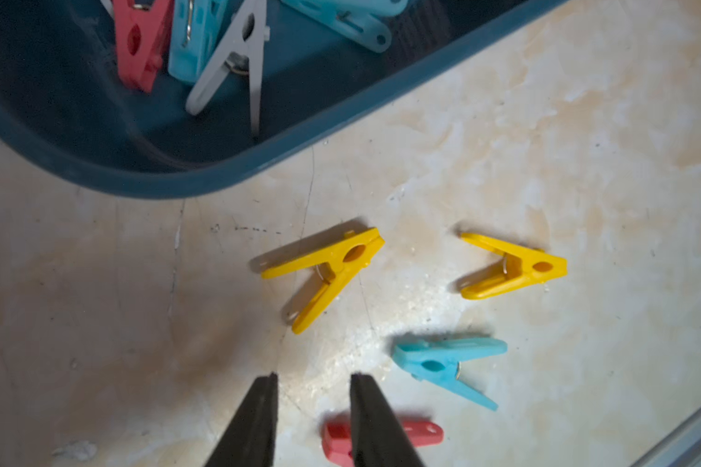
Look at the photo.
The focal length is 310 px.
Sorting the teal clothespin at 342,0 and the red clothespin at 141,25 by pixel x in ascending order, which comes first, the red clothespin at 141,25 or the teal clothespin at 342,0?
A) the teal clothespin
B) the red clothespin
B)
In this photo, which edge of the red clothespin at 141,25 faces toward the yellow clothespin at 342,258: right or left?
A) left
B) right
B)
